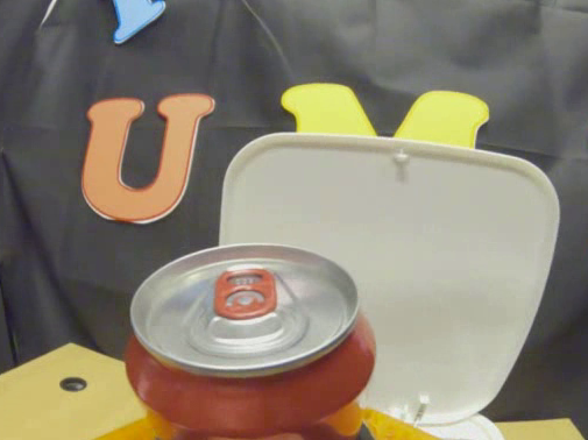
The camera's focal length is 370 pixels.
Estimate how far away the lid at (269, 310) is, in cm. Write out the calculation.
Actual size ≈ 5.6 cm
Edge pixels: (132, 310), (356, 310)
Size in pixels = 356 - 132 = 224 px
Depth = focal length · actual size / size in pixels = 370 · 5.6 / 224 = 9.2 cm
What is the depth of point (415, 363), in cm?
20.5
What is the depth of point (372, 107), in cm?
56.5
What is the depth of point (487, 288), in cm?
18.1
